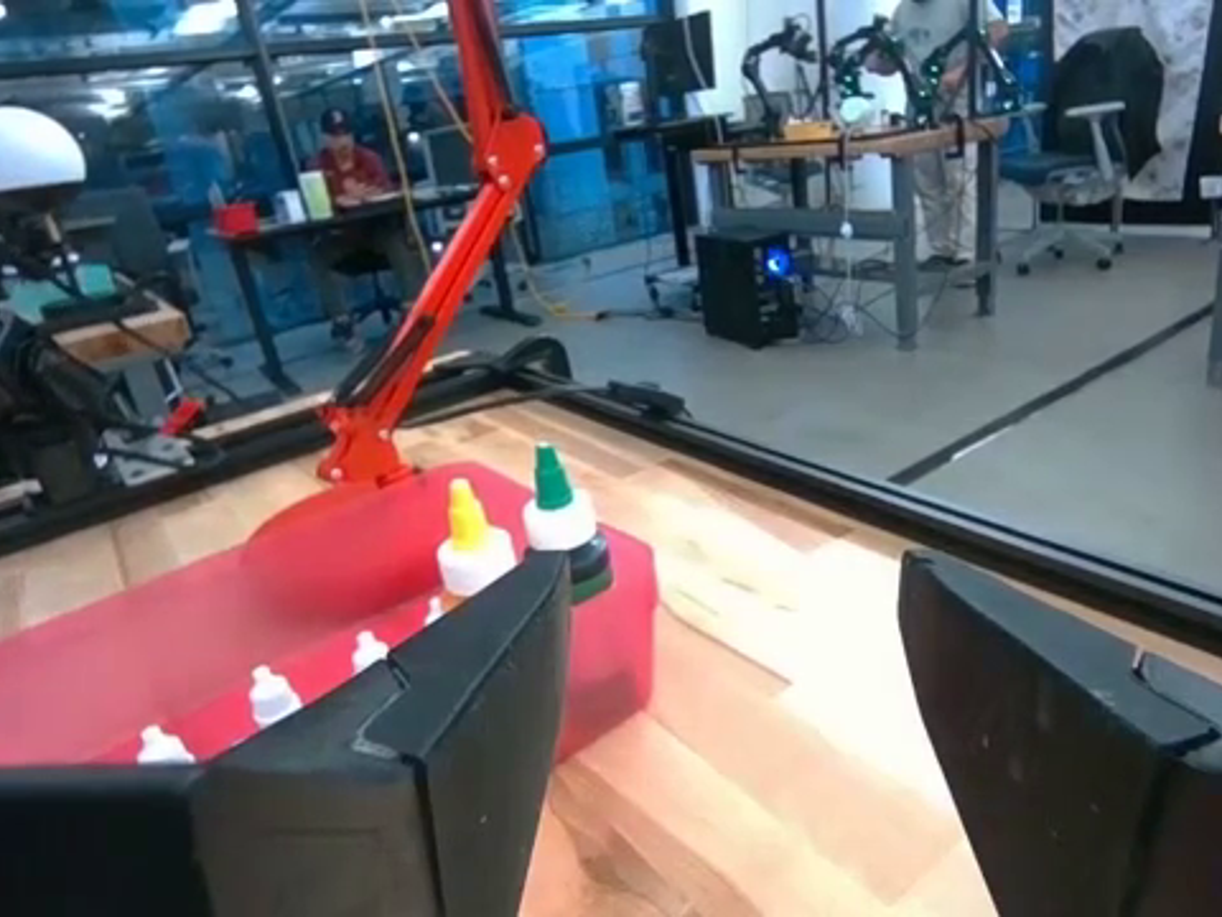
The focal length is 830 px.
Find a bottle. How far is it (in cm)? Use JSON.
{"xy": [561, 520], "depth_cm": 31.8}
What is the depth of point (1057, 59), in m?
3.85
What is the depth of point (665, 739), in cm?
33.7
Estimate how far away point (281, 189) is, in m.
3.54
